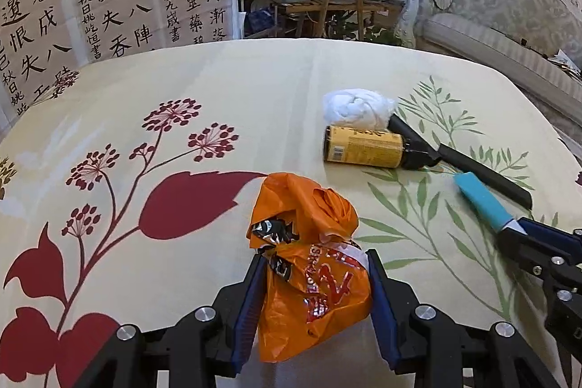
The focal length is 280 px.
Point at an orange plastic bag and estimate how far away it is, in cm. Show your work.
Pixel: (304, 224)
Opposite edges: (268, 268), (366, 258)
Size in the image = sqrt((366 - 268)^2 + (268 - 258)^2) = 99 px
Actual size: about 3.8 cm
Depth = focal length * actual size / size in the image = 280 * 3.8 / 99 = 10.7 cm
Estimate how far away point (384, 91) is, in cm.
25.7
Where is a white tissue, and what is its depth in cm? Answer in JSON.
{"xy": [356, 108], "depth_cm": 17.5}
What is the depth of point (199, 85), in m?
0.25
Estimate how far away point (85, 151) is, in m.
0.18
